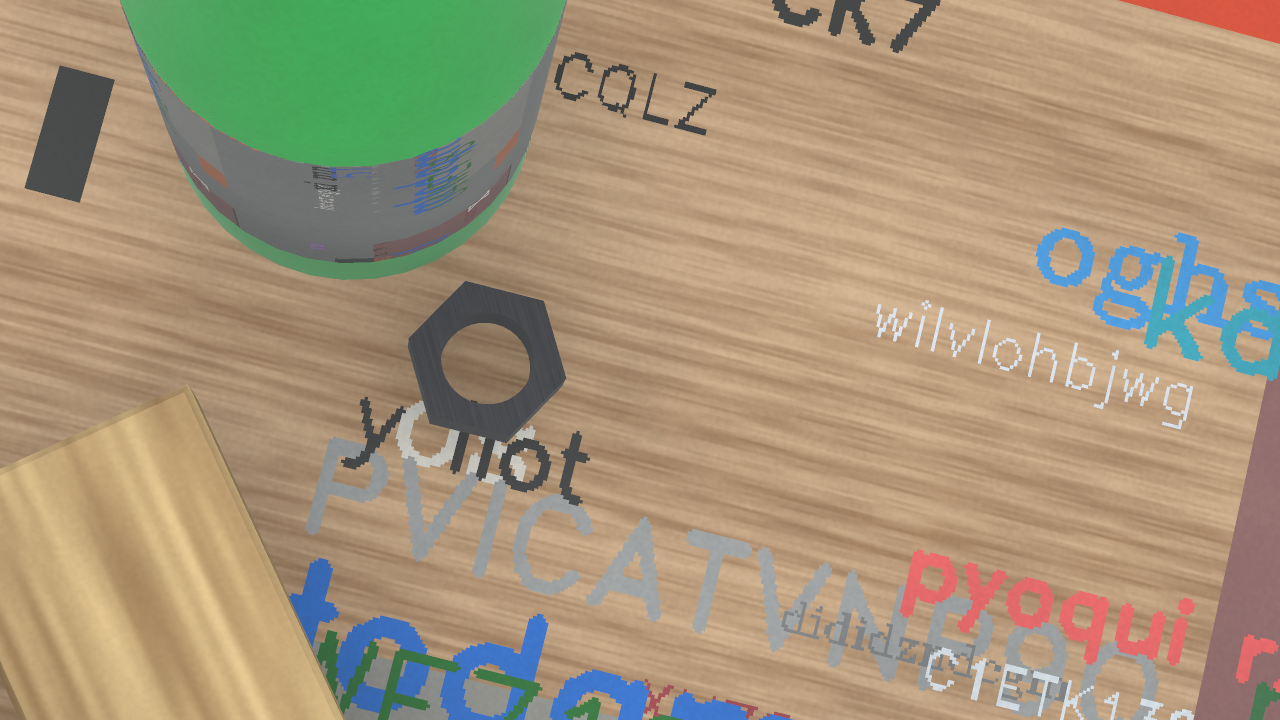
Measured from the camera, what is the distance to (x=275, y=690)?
35.4 centimetres

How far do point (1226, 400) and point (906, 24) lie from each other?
0.233 ft

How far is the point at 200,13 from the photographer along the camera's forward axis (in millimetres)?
281

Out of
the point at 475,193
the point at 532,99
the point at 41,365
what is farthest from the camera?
the point at 41,365

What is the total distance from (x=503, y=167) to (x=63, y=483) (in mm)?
70

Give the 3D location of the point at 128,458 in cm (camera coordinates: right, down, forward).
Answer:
(-6.6, 1.3, 35.6)

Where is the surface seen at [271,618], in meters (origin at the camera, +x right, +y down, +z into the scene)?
(-0.048, 0.034, 0.355)

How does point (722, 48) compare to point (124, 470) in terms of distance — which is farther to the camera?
point (722, 48)

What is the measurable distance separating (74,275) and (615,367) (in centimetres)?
7.6

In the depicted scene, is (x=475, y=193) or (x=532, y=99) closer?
(x=532, y=99)

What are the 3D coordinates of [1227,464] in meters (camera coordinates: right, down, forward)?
(0.084, 0.015, 0.392)

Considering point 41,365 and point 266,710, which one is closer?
point 266,710

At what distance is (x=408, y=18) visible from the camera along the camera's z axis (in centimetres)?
27.7

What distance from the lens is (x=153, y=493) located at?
35.5 cm

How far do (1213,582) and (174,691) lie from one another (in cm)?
14.7

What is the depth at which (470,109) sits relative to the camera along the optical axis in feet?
0.967

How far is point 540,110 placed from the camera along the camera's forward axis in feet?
1.277

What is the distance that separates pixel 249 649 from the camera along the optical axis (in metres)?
0.354

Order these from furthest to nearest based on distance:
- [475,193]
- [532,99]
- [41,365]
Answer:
[41,365], [475,193], [532,99]

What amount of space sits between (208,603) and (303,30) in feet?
0.340

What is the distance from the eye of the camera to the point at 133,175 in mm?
383

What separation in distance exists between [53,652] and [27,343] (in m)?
0.049

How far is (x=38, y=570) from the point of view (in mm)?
353
